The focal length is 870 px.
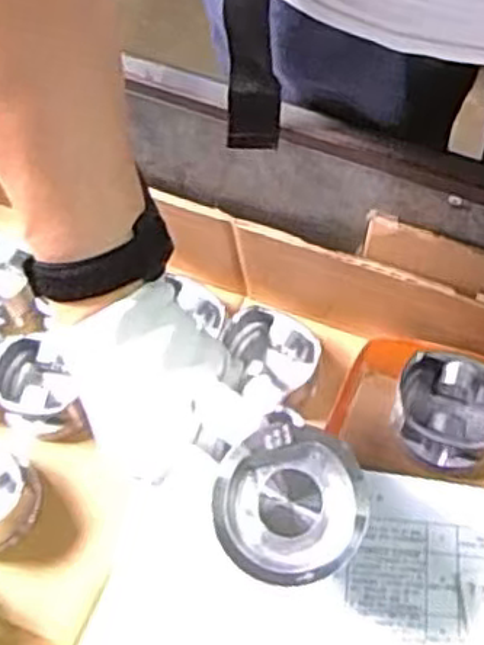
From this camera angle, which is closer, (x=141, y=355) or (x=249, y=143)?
(x=141, y=355)

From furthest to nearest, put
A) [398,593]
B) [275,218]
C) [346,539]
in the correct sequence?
[275,218] → [398,593] → [346,539]

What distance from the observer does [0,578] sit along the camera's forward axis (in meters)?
0.64

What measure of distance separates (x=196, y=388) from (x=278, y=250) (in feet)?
0.61

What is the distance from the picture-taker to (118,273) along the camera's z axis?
0.44 metres

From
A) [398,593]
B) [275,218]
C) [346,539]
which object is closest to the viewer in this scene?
[346,539]

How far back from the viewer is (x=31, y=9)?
1.153 ft

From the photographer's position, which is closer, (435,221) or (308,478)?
(308,478)

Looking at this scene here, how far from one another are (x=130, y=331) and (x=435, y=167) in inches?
8.09

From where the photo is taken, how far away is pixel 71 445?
2.207 feet

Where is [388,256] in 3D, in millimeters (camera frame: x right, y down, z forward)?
(99, -45, 576)

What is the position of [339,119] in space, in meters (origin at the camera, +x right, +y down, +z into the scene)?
(0.059, -0.123, 0.515)

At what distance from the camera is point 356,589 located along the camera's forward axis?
0.50 m

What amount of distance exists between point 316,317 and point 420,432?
0.15m

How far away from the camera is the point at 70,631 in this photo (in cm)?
62.1

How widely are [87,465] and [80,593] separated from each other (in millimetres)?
86

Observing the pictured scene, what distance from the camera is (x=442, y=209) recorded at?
1.718ft

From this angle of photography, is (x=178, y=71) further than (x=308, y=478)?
Yes

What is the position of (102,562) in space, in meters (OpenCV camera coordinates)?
(-0.094, 0.163, 0.634)

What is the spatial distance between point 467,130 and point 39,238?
41.9 centimetres

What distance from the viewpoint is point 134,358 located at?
452mm

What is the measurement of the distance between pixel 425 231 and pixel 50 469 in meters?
0.33

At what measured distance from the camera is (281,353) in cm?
67.4
